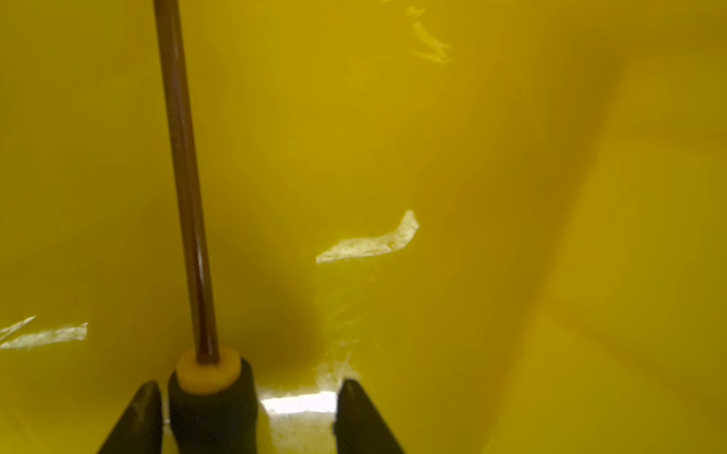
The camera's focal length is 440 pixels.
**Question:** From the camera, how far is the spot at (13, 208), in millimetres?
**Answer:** ~74 millimetres

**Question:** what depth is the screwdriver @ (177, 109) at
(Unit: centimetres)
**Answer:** ~7.4 centimetres

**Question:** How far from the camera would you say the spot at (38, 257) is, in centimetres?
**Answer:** ~7.9 centimetres

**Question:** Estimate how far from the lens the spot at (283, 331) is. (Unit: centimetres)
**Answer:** ~10.3 centimetres

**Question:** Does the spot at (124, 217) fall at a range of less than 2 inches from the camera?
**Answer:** no

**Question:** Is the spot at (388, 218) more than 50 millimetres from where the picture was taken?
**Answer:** yes

